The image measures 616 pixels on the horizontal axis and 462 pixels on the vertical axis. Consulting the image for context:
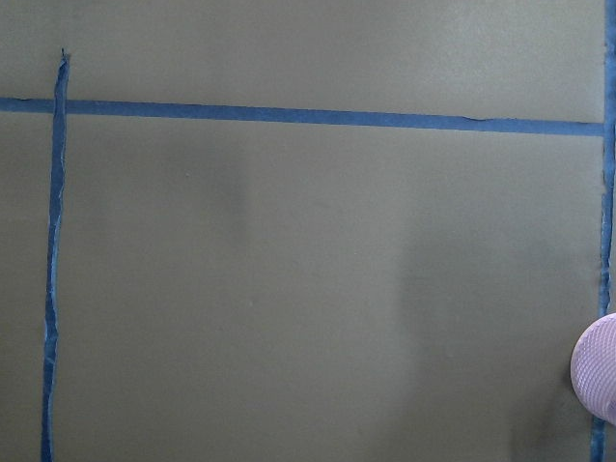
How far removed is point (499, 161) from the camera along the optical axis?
330 millimetres

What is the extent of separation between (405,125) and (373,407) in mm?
206

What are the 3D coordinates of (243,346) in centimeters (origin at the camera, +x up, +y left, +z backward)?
(-8.3, 4.6, -32.3)

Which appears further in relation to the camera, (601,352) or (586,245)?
(586,245)

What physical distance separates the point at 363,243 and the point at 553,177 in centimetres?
14.9

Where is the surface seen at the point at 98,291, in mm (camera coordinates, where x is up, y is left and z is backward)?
(-43, 149, -320)

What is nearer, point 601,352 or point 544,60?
point 601,352

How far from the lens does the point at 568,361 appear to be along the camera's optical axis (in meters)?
0.33

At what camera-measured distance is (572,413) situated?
32.9 centimetres

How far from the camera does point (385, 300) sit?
1.070 ft

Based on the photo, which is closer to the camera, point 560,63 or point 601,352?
point 601,352

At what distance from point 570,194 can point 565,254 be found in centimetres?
4.4

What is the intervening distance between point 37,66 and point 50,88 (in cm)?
1.9

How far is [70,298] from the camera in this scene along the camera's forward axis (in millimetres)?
320

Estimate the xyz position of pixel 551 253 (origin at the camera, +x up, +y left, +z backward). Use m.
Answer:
(-0.017, -0.180, -0.330)

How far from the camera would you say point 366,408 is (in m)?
0.32

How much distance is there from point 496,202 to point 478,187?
0.02 meters

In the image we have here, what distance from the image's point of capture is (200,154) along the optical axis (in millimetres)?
324

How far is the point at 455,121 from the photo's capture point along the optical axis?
0.33 m

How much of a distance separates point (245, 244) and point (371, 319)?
0.11 metres

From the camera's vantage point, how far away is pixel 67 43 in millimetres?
322
